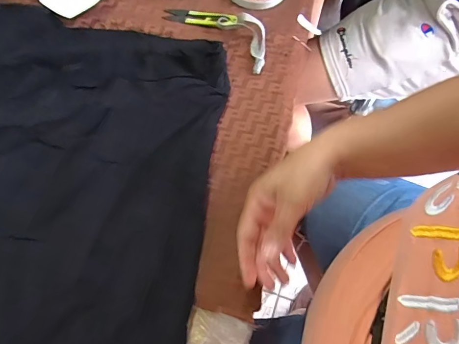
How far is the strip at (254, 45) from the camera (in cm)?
45.9
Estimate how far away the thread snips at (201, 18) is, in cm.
48.2
